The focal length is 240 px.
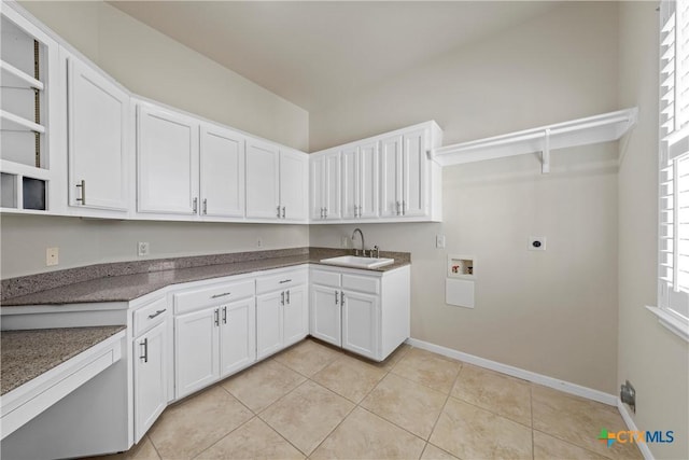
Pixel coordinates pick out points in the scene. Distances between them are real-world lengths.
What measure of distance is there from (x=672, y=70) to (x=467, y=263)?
1.65 metres

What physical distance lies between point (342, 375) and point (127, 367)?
153 centimetres

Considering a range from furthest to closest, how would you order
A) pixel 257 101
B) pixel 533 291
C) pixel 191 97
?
pixel 257 101 → pixel 191 97 → pixel 533 291

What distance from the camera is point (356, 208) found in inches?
109

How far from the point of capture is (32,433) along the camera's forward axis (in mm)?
1255

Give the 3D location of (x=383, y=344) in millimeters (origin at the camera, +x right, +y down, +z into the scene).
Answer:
(364, 1058, 2268)

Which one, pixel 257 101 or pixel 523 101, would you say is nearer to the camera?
pixel 523 101

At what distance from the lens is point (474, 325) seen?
2322mm

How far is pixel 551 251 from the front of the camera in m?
1.98

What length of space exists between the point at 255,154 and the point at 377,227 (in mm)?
1598

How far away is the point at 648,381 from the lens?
1.35 metres

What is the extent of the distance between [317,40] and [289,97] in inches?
42.8

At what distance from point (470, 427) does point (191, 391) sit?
1.98m

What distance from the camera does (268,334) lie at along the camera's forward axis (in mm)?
2354

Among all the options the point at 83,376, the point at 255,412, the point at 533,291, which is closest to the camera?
the point at 83,376

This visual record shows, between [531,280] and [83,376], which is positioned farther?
[531,280]

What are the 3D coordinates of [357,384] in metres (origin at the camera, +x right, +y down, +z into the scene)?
(0.11, 1.29, 2.04)

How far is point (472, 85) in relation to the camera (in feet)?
7.71

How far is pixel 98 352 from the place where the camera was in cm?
119

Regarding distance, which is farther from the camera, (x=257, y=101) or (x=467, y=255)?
(x=257, y=101)

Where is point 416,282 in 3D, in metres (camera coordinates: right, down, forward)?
(0.78, 0.57, 2.66)

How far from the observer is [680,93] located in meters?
1.10

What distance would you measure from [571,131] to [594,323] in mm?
1441
